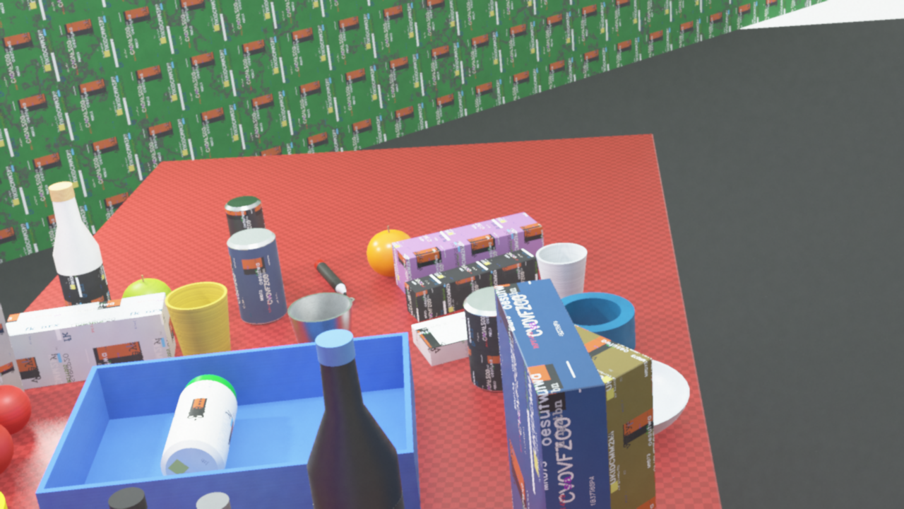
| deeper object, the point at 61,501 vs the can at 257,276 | can at 257,276 |
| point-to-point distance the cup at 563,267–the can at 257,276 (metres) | 0.4 |
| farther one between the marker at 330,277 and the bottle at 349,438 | marker |
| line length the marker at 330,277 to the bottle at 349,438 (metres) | 0.8 |
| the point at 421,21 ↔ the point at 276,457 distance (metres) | 3.4 |
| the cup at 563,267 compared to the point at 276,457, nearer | point at 276,457 |
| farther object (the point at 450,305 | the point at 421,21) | point at 421,21 |
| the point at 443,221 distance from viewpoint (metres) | 1.9 |
